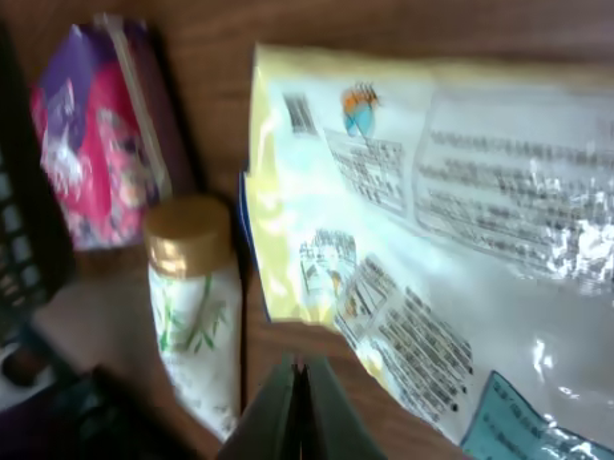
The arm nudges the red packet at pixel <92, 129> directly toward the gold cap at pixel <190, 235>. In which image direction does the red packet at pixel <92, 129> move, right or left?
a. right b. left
a
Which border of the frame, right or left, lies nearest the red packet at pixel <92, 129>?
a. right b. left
b
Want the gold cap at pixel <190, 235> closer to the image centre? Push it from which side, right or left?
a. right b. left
b
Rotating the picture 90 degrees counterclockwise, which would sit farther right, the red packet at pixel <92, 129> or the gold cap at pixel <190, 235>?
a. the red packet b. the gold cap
b
